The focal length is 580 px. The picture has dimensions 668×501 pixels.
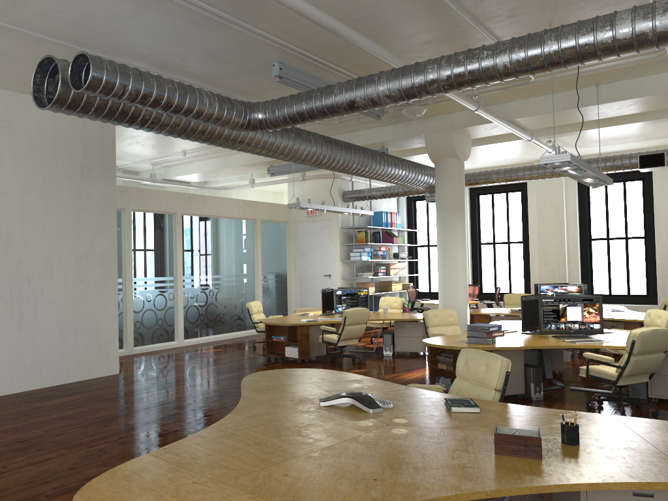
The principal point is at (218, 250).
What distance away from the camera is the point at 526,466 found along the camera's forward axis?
9.61 ft

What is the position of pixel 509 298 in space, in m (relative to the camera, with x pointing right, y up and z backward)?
(6.87, -1.13, -13.64)

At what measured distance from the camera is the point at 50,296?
29.3ft

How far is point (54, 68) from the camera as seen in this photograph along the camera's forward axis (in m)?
5.78

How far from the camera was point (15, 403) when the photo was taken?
25.5 ft

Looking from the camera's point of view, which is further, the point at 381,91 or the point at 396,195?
the point at 396,195

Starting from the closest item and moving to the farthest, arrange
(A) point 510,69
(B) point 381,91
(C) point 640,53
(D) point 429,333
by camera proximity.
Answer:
1. (A) point 510,69
2. (B) point 381,91
3. (C) point 640,53
4. (D) point 429,333

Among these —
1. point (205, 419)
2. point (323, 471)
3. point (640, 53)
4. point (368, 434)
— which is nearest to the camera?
point (323, 471)

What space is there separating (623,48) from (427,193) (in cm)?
833

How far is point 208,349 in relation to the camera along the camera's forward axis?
12.5 metres

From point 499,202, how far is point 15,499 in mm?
21895

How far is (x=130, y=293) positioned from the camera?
12049 millimetres

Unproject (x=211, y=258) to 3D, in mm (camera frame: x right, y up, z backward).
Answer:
(-180, -198, -14028)

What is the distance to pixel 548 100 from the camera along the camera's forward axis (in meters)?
9.27

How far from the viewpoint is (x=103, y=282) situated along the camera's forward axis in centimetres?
966

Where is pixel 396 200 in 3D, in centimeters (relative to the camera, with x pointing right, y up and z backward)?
(556, 156, -1810)

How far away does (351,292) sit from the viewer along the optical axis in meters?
11.6

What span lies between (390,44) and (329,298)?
6111 millimetres

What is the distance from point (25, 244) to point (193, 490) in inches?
262

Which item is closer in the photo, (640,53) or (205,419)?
(205,419)

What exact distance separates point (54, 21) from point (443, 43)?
4.57 m

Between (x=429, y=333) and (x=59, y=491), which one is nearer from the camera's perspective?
(x=59, y=491)

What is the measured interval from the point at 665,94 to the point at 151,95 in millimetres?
7656
